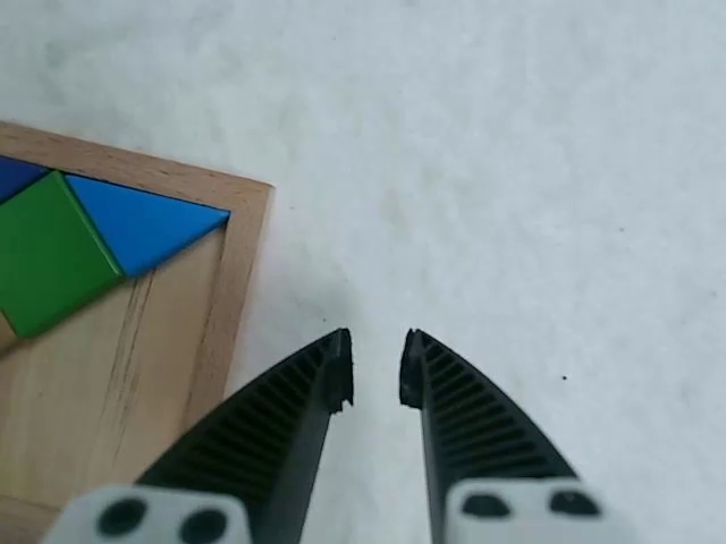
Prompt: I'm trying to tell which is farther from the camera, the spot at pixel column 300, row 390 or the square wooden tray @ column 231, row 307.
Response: Probably the square wooden tray @ column 231, row 307.

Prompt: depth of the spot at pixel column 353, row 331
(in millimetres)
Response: Roughly 151mm from the viewpoint.

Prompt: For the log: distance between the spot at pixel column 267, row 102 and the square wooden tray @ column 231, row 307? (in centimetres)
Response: Just about 6cm.

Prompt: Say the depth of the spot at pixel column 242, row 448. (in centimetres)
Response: Roughly 9cm from the viewpoint.

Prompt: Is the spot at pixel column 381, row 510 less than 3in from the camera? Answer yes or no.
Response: No

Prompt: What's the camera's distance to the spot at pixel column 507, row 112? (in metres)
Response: Looks like 0.15m.

